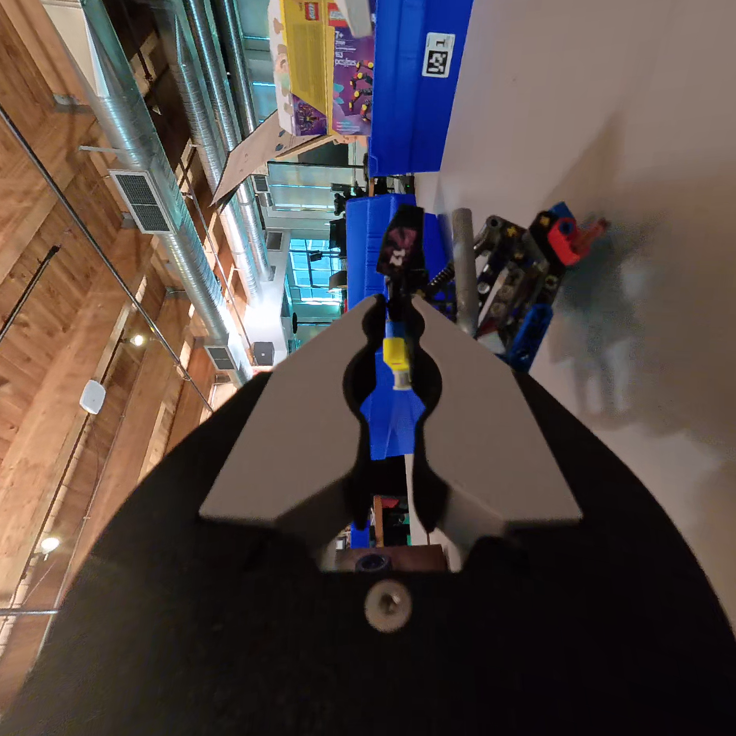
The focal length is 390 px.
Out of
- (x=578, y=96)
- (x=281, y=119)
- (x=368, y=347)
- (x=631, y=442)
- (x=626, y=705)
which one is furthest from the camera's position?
(x=281, y=119)

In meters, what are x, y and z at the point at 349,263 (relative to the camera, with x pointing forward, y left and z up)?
(0.504, 0.021, 0.140)

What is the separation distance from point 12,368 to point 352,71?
393.3 cm

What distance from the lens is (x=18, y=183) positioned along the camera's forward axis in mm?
2939

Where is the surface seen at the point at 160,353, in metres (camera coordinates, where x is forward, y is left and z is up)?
(5.172, 2.634, 0.228)

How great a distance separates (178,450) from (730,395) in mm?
129

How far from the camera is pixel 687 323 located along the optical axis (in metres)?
0.103

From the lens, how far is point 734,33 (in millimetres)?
84

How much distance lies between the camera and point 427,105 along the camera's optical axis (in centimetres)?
43.8

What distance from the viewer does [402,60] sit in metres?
0.396

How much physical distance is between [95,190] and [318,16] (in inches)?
187.73

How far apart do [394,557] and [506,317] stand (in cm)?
33.7

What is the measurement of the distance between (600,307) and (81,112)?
15.740ft

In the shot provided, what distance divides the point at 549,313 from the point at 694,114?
0.226 feet

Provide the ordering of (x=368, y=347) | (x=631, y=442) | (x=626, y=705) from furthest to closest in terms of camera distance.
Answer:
(x=631, y=442), (x=368, y=347), (x=626, y=705)

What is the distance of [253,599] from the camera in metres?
0.054

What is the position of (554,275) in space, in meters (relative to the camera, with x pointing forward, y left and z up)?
(0.138, -0.070, 0.035)

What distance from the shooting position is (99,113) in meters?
3.062

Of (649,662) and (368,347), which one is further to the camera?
(368,347)

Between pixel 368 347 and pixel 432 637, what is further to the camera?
pixel 368 347

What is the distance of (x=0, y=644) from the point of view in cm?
326.9

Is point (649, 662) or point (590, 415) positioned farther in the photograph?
point (590, 415)

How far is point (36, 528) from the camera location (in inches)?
118.70
